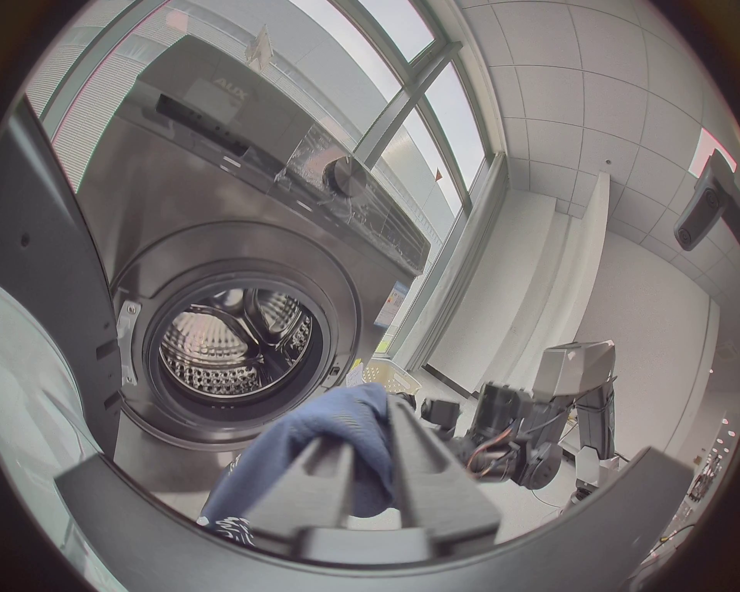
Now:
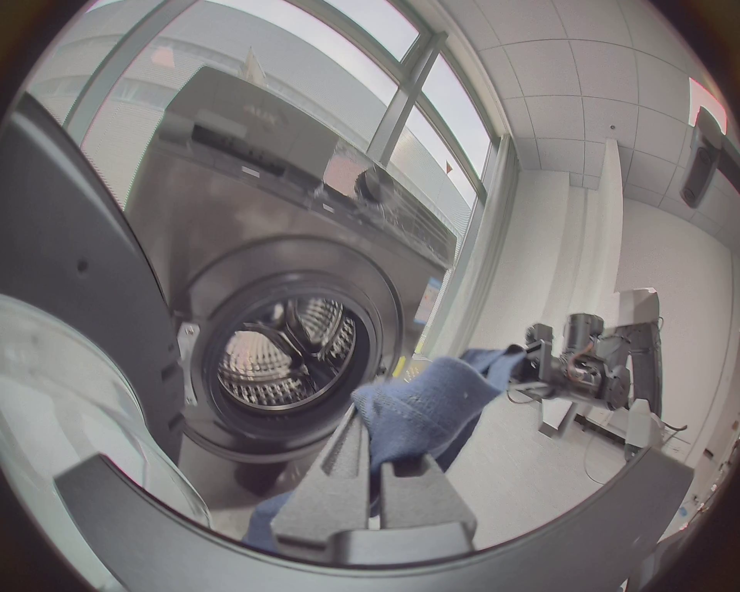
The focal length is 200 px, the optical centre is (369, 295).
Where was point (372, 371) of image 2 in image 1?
[324, 370]
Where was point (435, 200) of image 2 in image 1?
[420, 205]
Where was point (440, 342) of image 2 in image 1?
[407, 343]
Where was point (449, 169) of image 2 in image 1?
[439, 176]
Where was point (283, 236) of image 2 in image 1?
[238, 219]
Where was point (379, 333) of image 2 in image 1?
[334, 333]
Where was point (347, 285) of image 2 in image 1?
[303, 278]
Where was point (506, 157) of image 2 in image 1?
[497, 173]
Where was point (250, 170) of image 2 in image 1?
[213, 147]
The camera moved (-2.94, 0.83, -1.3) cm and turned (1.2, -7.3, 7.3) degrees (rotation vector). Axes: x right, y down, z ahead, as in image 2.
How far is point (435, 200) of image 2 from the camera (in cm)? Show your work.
Match in image 1: (420, 205)
Lens distortion: too large to triangulate
Depth ≈ 156.5 cm
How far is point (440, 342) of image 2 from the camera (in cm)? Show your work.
Match in image 1: (407, 343)
Lens distortion: small
With the camera's turn undone = (407, 343) rotated by (-1.2, 7.3, -7.3) degrees = (441, 342)
Shift in x = 441 - 440 = 1 px, too small to triangulate
Depth ≈ 196.5 cm
